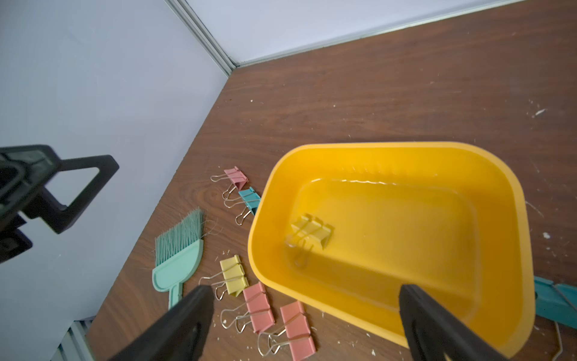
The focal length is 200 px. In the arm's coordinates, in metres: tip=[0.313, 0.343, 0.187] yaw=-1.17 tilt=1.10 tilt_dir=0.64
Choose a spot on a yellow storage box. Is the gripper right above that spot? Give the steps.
Yellow storage box: pixel (406, 225)
Spot straight below the gripper: (348, 310)
Error right in the image ~ 0.065 m
Error up in the image ~ 0.084 m
Image right, in the arm's axes = (cos(yaw), sin(yaw)) = (cos(-1.17), sin(-1.17)) = (0.390, -0.921)
Image up, in the arm's axes = (-sin(yaw), cos(yaw)) = (0.921, 0.390)
Move = error right * image right + error up * image up = 0.065 * (0.390, -0.921) + 0.084 * (0.921, 0.390) = (0.103, -0.027) m
Target = tip + move = (0.313, 0.343) + (0.103, -0.027) = (0.416, 0.316) m
Distance to move = sqrt(0.103**2 + (-0.027)**2) = 0.106 m
Lined up (within 0.02 m)? 0.106 >= 0.02, so no
